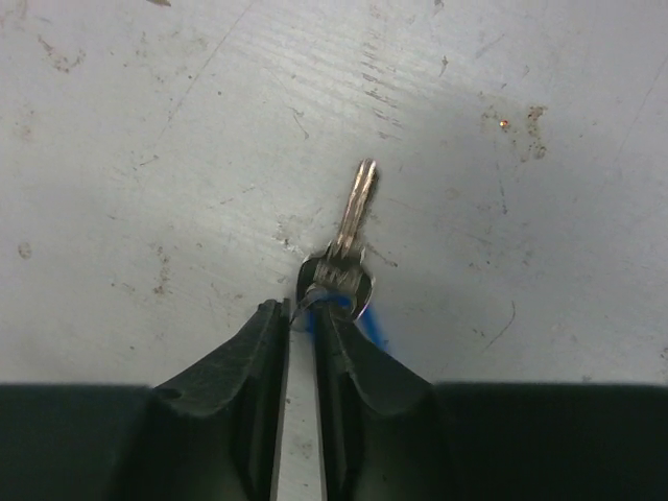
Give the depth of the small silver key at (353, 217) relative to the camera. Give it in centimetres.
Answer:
15.0 cm
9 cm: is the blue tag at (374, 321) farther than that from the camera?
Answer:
Yes
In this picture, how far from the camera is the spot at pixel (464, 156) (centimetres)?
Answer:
14.0 cm
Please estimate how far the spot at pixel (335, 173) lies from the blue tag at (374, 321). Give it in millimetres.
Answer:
52 mm
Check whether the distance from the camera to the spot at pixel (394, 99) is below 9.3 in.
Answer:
Yes
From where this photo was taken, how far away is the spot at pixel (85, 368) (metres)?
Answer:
0.183 m
